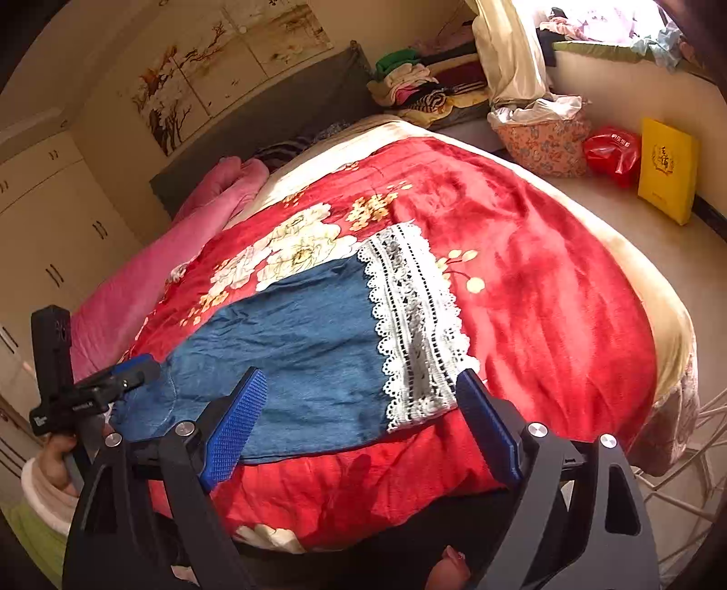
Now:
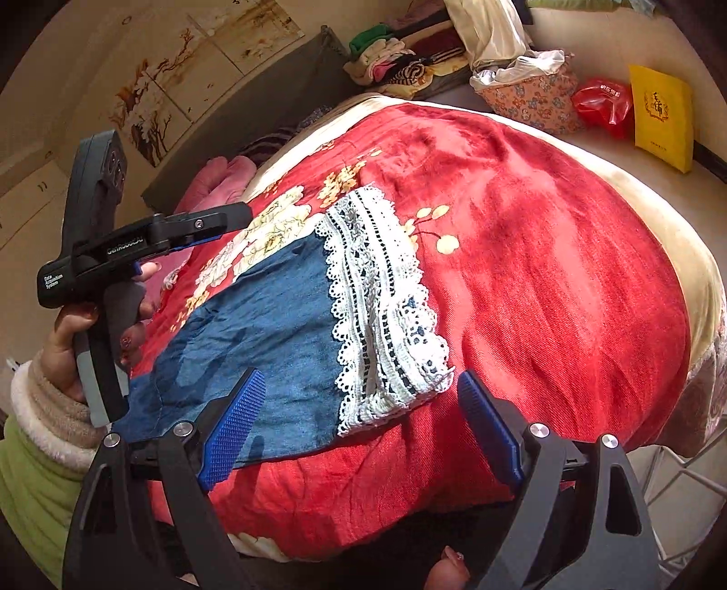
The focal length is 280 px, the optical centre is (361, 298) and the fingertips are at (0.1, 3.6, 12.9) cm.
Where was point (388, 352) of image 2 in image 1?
[438, 367]
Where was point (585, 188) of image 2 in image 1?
[589, 251]
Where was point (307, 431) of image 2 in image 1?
[350, 430]
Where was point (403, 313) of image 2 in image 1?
[450, 338]
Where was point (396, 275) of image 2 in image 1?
[437, 306]
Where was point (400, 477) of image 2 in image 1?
[438, 465]
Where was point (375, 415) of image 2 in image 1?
[423, 414]
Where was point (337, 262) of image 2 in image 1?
[379, 287]
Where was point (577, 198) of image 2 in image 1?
[581, 259]
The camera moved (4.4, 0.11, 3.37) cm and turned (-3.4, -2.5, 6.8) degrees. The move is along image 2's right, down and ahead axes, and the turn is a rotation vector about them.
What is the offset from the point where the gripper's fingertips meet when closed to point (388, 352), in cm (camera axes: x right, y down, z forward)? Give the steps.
Match in image 1: (438, 367)
Lens distortion: too large to triangulate
Estimated depth ~ 12.4 cm
Right of the camera = (x - centre x) * depth / focal length = (388 - 361) * 12.4 / 280 = 1.2 cm
Down from the camera = (y - centre y) * depth / focal length = (352 - 298) * 12.4 / 280 = 2.4 cm
Offset = (right, down, depth) - fingertips = (1.2, 2.4, 12.4) - (0.1, 3.6, 12.9) = (1.1, -1.2, -0.5) cm
Between the fingers? maybe
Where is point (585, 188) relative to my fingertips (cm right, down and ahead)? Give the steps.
Match in image 1: (589, 251)
Lens distortion: too large to triangulate
Estimated depth ~ 13.0 cm
Right of the camera ~ 15.0 cm
Down from the camera ~ -7.4 cm
Offset = (right, down, depth) - fingertips = (15.0, -7.4, 13.0) - (0.1, 3.6, 12.9) = (14.9, -11.0, 0.1) cm
Between the fingers? no
